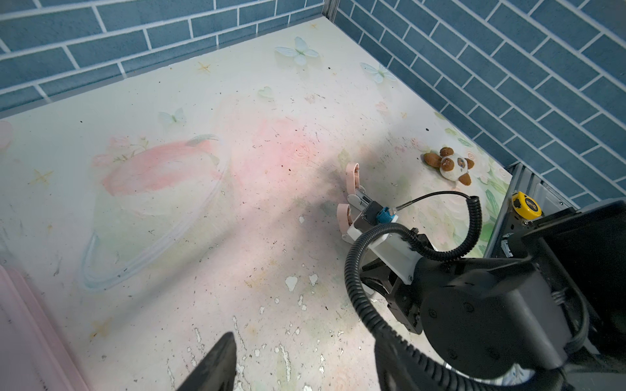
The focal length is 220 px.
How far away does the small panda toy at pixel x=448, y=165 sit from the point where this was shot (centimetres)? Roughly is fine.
I'd estimate 48 centimetres.
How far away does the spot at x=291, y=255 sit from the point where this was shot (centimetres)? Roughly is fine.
I'd estimate 35 centimetres.
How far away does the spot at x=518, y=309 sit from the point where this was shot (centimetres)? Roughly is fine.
I'd estimate 13 centimetres.
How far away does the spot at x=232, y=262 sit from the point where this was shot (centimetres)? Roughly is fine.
I'd estimate 32 centimetres.
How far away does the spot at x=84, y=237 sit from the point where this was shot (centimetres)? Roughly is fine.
I'd estimate 29 centimetres.
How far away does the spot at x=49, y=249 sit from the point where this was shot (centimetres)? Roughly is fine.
I'd estimate 27 centimetres.
